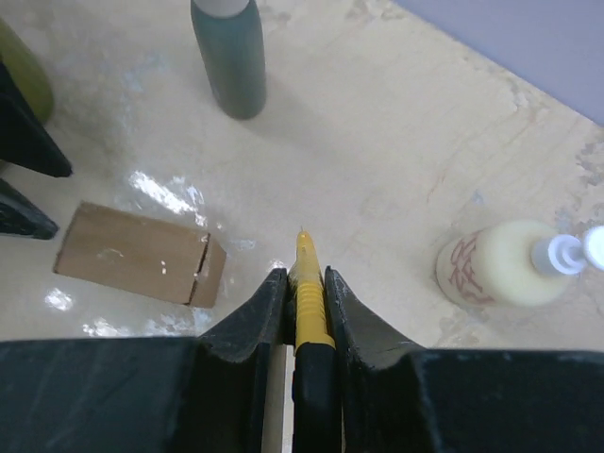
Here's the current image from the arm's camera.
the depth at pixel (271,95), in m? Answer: 0.443 m
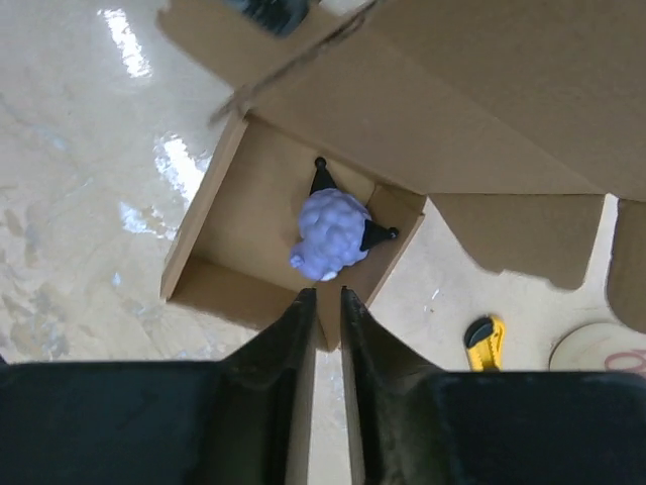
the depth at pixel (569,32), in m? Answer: 0.068 m
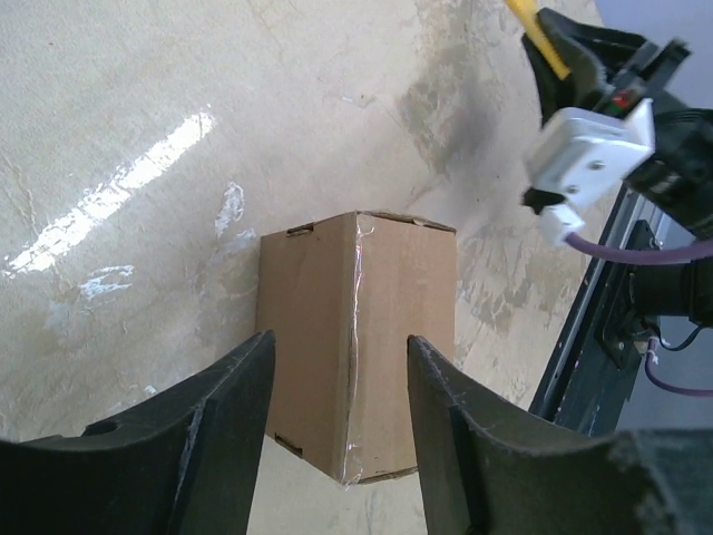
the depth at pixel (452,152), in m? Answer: 0.367 m
